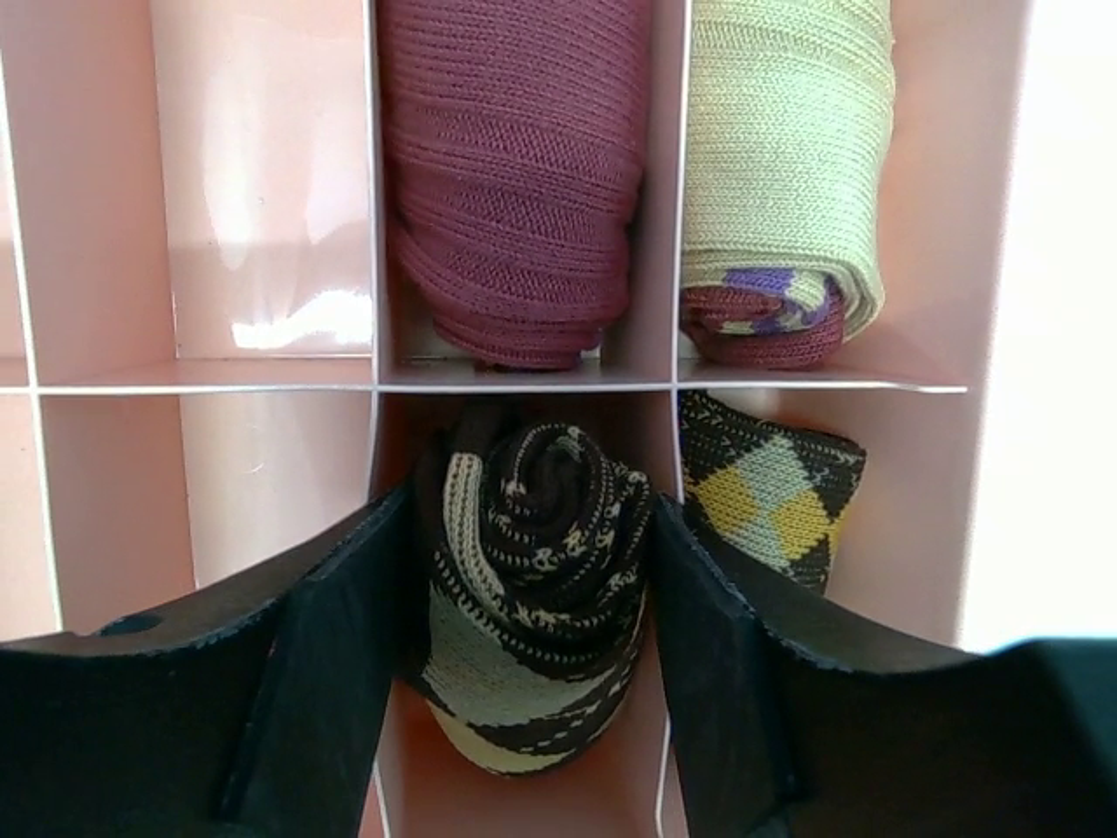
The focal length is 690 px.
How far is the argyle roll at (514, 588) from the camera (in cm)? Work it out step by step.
Physical size ≈ 4.2 cm
Opposite edges: (424, 585), (644, 593)
Size in pixels = √((644 − 424)² + (593 − 585)²) = 220 px
Depth = focal length × physical size ÷ size in pixels = 690 × 4.2 ÷ 220 = 13.2 cm
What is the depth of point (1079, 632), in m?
0.251
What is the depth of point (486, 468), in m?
0.129
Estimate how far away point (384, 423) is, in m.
0.142
